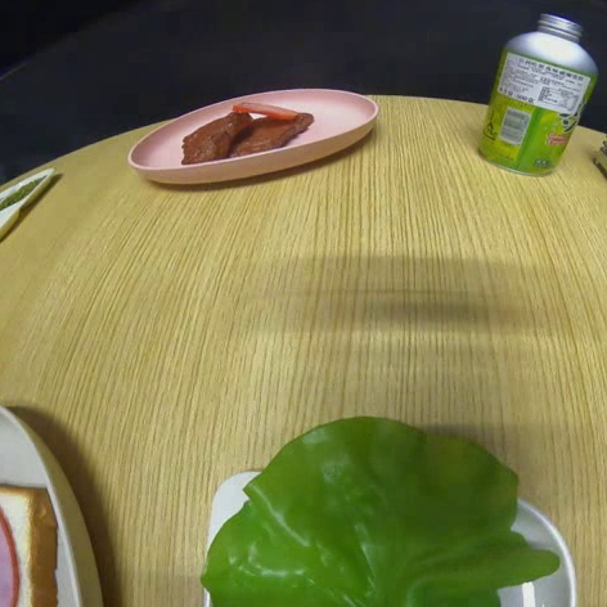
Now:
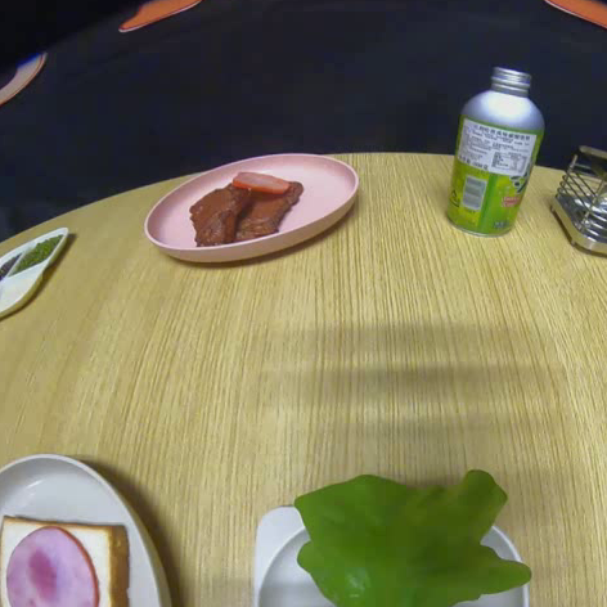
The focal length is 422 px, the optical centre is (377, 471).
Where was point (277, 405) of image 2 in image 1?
[254, 338]
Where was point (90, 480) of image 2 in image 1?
[13, 430]
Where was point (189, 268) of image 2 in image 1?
[171, 192]
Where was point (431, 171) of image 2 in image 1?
[461, 115]
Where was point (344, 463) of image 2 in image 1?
[337, 415]
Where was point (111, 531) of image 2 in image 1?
[33, 496]
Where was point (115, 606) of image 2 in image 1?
[37, 592]
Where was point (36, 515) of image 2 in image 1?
out of view
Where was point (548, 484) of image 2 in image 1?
[603, 458]
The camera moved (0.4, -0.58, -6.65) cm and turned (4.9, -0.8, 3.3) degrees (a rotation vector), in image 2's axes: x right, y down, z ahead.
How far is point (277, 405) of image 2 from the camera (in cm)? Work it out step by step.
Match in image 1: (254, 338)
Lens distortion: too large to triangulate
Depth by eye ≈ 26.1 cm
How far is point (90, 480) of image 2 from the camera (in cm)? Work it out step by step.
Match in image 1: (13, 430)
Lens distortion: too large to triangulate
Depth by eye ≈ 21.7 cm
